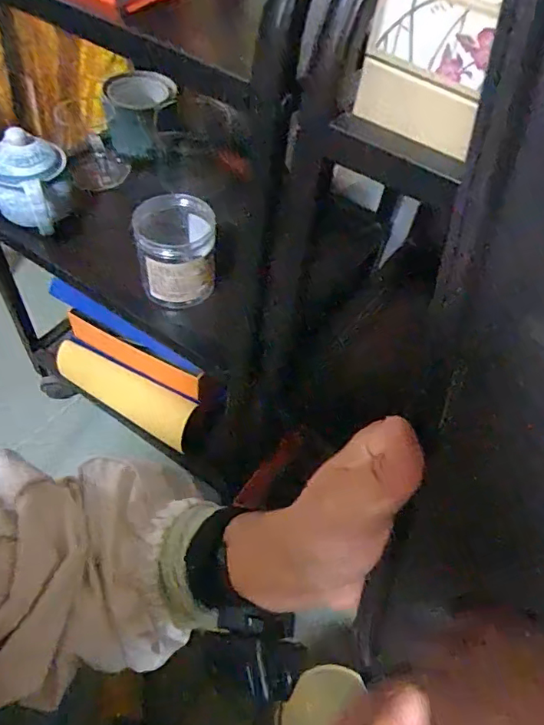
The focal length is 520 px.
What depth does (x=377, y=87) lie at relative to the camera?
401 millimetres

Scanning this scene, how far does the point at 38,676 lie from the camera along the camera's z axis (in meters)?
0.300

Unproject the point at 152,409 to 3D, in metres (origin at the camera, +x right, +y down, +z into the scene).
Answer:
(-0.183, 0.072, 0.792)

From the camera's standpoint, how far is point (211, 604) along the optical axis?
306 mm

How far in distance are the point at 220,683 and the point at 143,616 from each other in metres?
0.079

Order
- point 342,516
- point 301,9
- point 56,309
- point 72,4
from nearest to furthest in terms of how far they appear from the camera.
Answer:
point 342,516
point 301,9
point 72,4
point 56,309

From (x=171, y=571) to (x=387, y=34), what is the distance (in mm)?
315

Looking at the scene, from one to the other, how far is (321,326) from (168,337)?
186mm

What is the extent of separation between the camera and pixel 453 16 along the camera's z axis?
24.0cm

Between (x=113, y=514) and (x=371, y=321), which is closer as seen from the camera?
(x=113, y=514)

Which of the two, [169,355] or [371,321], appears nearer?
[371,321]

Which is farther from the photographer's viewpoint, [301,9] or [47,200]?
[47,200]

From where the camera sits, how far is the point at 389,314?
59.0 centimetres

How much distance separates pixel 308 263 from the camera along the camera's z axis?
548mm

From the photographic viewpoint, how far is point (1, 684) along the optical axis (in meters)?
0.288

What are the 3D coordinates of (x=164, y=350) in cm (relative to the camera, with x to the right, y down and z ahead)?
(-14.1, -1.6, 68.0)

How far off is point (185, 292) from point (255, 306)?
8.1 centimetres

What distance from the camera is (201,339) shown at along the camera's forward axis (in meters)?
0.628

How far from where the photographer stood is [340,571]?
0.750 ft

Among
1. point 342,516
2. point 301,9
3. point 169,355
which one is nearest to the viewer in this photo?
point 342,516

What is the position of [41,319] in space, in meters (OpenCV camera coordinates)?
(-0.386, -0.071, 0.864)

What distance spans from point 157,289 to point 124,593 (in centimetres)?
32.5

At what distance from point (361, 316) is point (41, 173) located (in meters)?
0.384
